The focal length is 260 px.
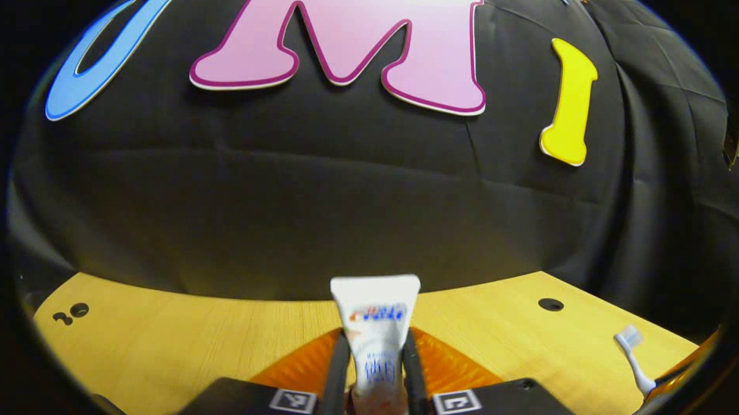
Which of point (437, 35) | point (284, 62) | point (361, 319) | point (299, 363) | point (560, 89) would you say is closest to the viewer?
point (299, 363)

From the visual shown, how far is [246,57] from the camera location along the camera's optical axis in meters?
0.200

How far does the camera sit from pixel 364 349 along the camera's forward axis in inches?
4.33

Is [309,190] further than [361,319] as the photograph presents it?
Yes

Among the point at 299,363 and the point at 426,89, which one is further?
the point at 426,89

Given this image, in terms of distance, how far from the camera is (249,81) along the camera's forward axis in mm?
211

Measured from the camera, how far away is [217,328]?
0.247m

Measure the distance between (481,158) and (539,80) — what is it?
216 millimetres

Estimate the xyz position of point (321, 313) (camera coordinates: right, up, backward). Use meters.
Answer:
(-0.070, -0.169, -0.322)

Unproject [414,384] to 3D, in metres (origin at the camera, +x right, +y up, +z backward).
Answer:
(0.017, -0.078, -0.073)

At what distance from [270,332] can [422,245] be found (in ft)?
0.813

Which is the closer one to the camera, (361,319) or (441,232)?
(361,319)

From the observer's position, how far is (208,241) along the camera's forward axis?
10.72 inches

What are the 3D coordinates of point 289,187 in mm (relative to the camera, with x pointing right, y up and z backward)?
(-90, 26, -271)

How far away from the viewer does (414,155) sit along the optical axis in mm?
292

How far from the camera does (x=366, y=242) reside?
0.319m

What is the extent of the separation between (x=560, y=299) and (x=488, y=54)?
1.604 feet

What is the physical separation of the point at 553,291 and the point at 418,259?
12.09 inches

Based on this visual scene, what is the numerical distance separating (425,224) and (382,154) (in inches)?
4.82

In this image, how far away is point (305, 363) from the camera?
0.090 meters

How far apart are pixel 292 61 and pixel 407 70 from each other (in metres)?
0.130

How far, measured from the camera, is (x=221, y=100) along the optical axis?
21.4 cm

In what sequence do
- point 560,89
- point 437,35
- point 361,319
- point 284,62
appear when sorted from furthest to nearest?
point 560,89, point 437,35, point 284,62, point 361,319
